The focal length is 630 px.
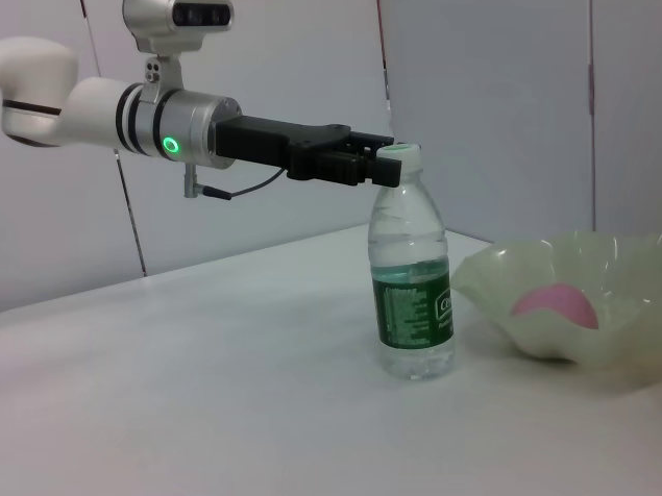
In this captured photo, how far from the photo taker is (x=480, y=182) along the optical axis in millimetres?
799

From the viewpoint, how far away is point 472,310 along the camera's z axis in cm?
60.8

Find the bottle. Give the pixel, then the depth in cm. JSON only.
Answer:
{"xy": [413, 301], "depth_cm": 46.4}

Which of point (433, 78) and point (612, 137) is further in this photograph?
point (433, 78)

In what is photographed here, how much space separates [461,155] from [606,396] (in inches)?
17.66

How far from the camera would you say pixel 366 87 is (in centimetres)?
94.2

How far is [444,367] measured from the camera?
48.5cm

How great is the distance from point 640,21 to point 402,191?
272 mm

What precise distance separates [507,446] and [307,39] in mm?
664

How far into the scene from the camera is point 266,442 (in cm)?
43.5

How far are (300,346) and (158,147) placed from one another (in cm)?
21.5

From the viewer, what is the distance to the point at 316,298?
27.44 inches

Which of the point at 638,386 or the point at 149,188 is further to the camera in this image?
the point at 149,188

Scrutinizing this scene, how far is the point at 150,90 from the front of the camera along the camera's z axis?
502 millimetres

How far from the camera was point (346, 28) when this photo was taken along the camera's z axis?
0.909 meters

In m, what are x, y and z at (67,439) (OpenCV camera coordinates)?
(-0.195, 0.142, 0.475)

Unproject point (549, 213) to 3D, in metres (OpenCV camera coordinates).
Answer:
(0.241, -0.038, 0.695)

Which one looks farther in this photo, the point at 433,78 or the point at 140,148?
the point at 433,78
